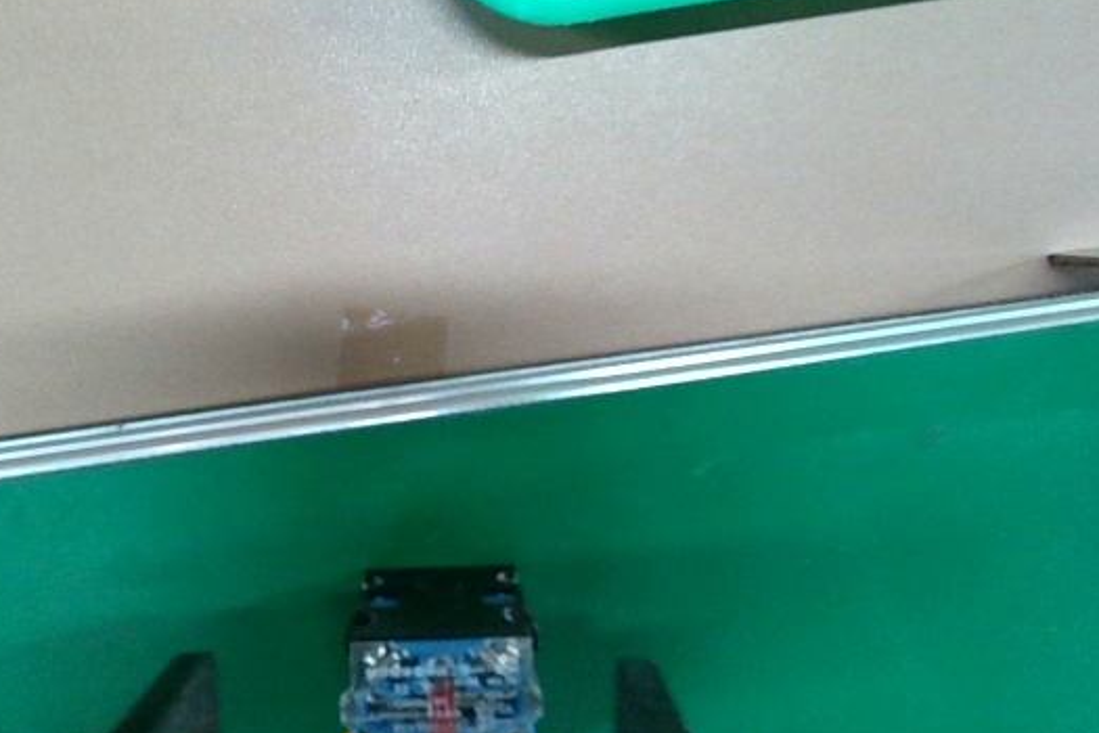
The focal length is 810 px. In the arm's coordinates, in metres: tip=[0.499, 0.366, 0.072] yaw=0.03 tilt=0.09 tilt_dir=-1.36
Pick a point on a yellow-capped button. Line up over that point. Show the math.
Yellow-capped button: at (436, 696)
Where the gripper would land: (423, 689)
Error right in the picture ≈ 0.003 m
Error up in the picture ≈ 0.013 m
Picture right, in the arm's axes = (cos(yaw), sin(yaw)) = (cos(0.03), sin(0.03)) = (1.000, 0.030)
Picture up, in the arm's axes = (-sin(yaw), cos(yaw)) = (-0.030, 1.000)
Move = error right × picture right + error up × picture up = 0.003 × (1.000, 0.030) + 0.013 × (-0.030, 1.000) = (0.003, 0.013) m
New position = tip + move = (0.499, 0.366) + (0.003, 0.013) = (0.502, 0.379) m
Length of the move = √(0.003² + 0.013²) = 0.013 m
Lined up to begin with (within 0.02 m)? 0.013 < 0.02, so yes
